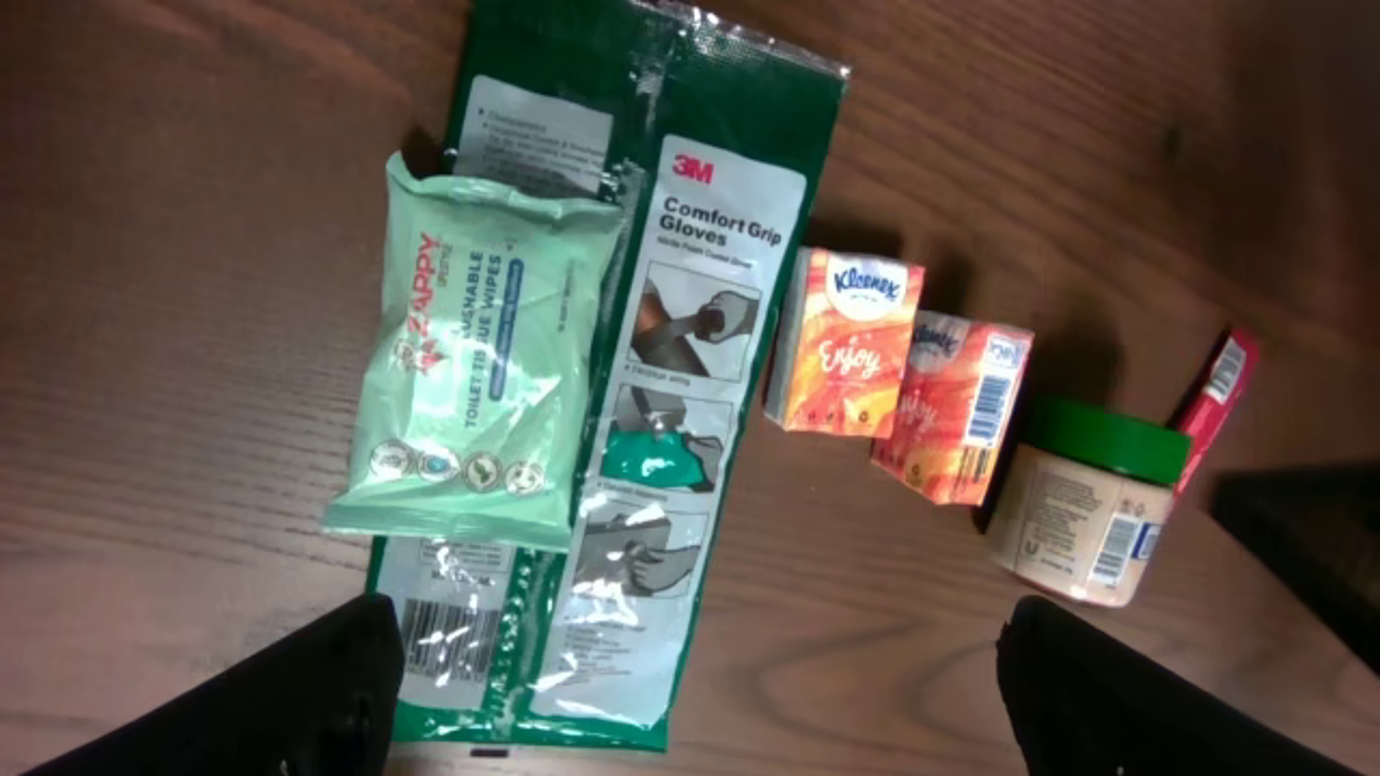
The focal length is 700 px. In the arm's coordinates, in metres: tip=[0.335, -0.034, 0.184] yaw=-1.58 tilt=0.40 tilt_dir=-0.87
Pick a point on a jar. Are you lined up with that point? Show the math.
Jar: pixel (1085, 503)
Where the gripper would land: (554, 396)
Offset right in the image ≈ 0.217 m
Offset up in the image ≈ -0.052 m
Image right, in the arm's axes = (cos(yaw), sin(yaw)) = (cos(-1.58), sin(-1.58)) = (-0.009, -1.000)
Image up, in the arm's axes = (-sin(yaw), cos(yaw)) = (1.000, -0.009)
Move = offset right × image right + offset up × image up = 0.217 × (-0.009, -1.000) + (-0.052) × (1.000, -0.009) = (-0.054, -0.217) m
Target = tip + move = (0.335, -0.034) + (-0.054, -0.217) = (0.281, -0.251) m
Length of the move = √((-0.054)² + (-0.217)²) = 0.224 m
Lined up (within 0.02 m)? 0.224 ≥ 0.02, so no
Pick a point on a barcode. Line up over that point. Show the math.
Barcode: pixel (447, 632)
Where the gripper would land: (554, 396)
Offset right in the image ≈ -0.042 m
Offset up in the image ≈ -0.096 m
Image right, in the arm's axes = (cos(yaw), sin(yaw)) = (cos(-1.58), sin(-1.58)) = (-0.009, -1.000)
Image up, in the arm's axes = (-sin(yaw), cos(yaw)) = (1.000, -0.009)
Move = offset right × image right + offset up × image up = -0.042 × (-0.009, -1.000) + (-0.096) × (1.000, -0.009) = (-0.096, 0.043) m
Target = tip + move = (0.335, -0.034) + (-0.096, 0.043) = (0.239, 0.009) m
Length of the move = √((-0.096)² + 0.043²) = 0.105 m
Lined up to begin with (within 0.02 m)? 0.105 ≥ 0.02, so no
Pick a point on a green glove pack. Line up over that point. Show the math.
Green glove pack: pixel (639, 106)
Where the gripper would land: (554, 396)
Offset right in the image ≈ 0.035 m
Offset up in the image ≈ 0.102 m
Image right, in the arm's axes = (cos(yaw), sin(yaw)) = (cos(-1.58), sin(-1.58)) = (-0.009, -1.000)
Image up, in the arm's axes = (-sin(yaw), cos(yaw)) = (1.000, -0.009)
Move = offset right × image right + offset up × image up = 0.035 × (-0.009, -1.000) + 0.102 × (1.000, -0.009) = (0.102, -0.036) m
Target = tip + move = (0.335, -0.034) + (0.102, -0.036) = (0.437, -0.070) m
Length of the move = √(0.102² + (-0.036)²) = 0.108 m
Lined up to begin with (within 0.02 m)? 0.108 ≥ 0.02, so no
